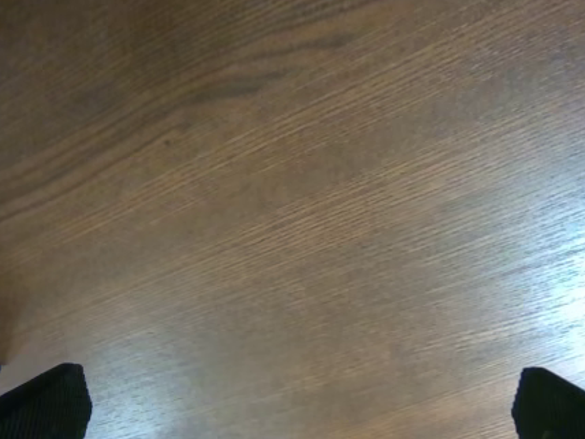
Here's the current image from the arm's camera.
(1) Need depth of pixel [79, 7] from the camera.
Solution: 24.0 centimetres
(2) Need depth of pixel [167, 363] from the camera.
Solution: 30.6 centimetres
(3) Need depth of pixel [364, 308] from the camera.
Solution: 27.0 centimetres
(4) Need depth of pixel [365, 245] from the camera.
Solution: 25.7 centimetres
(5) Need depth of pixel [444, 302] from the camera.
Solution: 26.1 centimetres
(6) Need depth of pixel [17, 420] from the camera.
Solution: 7.2 centimetres
